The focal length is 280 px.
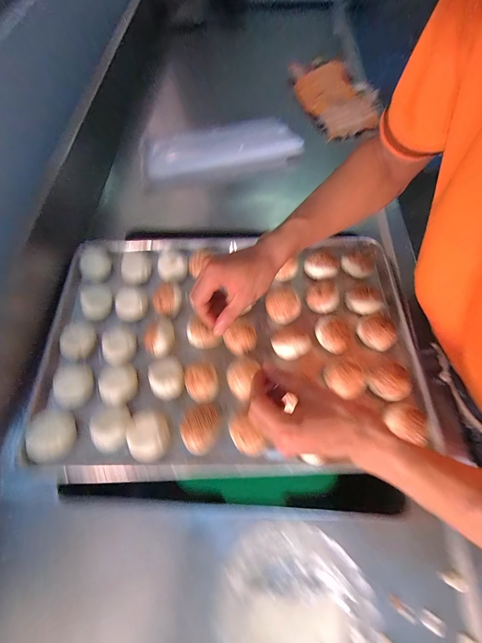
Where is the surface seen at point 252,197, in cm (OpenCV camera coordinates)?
(3.2, -35.1, 78.3)

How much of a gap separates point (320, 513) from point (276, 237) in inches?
14.85

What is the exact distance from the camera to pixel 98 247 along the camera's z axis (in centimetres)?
53.8

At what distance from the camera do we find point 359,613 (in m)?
0.325

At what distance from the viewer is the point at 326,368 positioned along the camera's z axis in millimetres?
447

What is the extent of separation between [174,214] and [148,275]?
0.287 m

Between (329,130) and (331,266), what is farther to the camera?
(329,130)

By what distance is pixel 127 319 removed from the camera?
0.486 m

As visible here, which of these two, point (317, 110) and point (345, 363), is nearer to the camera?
point (345, 363)

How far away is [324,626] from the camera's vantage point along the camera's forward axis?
0.325 metres

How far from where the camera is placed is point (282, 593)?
0.337m

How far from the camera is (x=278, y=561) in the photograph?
0.349 metres

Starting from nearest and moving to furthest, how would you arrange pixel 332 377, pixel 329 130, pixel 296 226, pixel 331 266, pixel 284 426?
pixel 284 426
pixel 296 226
pixel 332 377
pixel 331 266
pixel 329 130

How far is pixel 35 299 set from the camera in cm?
49.5

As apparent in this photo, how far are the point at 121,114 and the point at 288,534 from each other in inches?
39.50

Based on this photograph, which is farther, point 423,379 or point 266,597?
point 423,379

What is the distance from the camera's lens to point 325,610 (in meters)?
0.331

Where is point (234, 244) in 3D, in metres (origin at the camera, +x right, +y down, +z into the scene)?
(-0.013, -0.151, 0.542)

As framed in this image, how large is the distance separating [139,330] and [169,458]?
21.1cm

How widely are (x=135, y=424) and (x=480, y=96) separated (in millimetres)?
513

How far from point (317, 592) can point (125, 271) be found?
56.3cm

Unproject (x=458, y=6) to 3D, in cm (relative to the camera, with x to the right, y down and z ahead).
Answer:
(17.5, -25.4, 22.2)

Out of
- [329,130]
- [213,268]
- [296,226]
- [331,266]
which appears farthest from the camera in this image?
[329,130]
